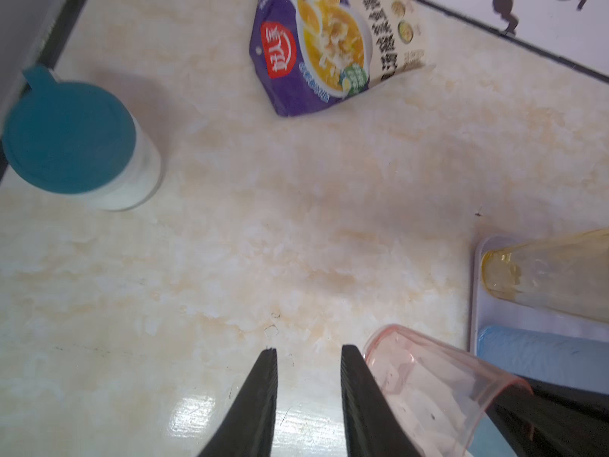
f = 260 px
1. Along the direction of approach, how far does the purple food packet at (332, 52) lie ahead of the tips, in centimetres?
32.5 centimetres
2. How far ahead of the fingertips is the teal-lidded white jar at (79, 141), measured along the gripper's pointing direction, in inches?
5.4 inches
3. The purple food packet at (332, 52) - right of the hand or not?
yep
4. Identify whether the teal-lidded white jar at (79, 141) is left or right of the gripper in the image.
left
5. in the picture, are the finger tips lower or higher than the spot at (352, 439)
higher
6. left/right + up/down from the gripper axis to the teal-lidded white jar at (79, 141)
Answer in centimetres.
17.0 centimetres left, 4.9 centimetres up
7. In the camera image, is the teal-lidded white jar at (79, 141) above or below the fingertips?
above
